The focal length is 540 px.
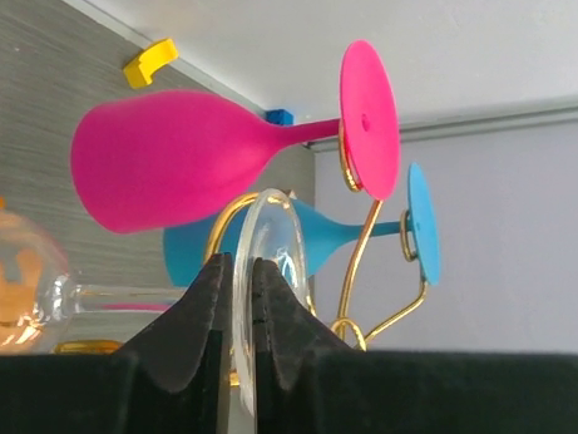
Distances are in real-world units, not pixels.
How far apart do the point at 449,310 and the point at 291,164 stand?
1.227 feet

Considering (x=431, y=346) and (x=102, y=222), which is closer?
(x=102, y=222)

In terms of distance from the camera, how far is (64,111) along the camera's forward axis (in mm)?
510

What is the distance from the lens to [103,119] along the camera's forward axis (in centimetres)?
29.4

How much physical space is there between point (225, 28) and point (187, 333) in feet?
1.981

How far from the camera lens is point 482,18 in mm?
630

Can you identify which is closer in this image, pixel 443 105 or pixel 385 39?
pixel 385 39

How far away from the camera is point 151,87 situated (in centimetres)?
63.2

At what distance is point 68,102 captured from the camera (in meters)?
0.515

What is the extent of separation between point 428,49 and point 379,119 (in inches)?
19.15

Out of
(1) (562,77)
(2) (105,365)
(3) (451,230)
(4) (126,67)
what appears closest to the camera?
(2) (105,365)

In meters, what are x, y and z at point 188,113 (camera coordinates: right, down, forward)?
(-0.054, -0.055, 0.283)

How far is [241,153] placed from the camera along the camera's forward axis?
28.0 centimetres

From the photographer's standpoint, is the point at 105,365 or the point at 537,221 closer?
the point at 105,365

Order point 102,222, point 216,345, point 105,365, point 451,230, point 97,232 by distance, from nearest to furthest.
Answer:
point 105,365 < point 216,345 < point 102,222 < point 97,232 < point 451,230

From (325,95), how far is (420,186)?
53.8 cm

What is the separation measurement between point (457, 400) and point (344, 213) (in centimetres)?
103.7

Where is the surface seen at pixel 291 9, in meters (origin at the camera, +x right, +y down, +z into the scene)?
(0.002, -0.233, 0.599)

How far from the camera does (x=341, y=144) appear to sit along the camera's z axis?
237 mm

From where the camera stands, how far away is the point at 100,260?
21.52 inches

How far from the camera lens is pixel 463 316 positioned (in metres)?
0.953

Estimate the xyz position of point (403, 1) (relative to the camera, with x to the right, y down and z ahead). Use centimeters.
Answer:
(12.4, -23.5, 59.2)

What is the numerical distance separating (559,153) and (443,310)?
32.5cm
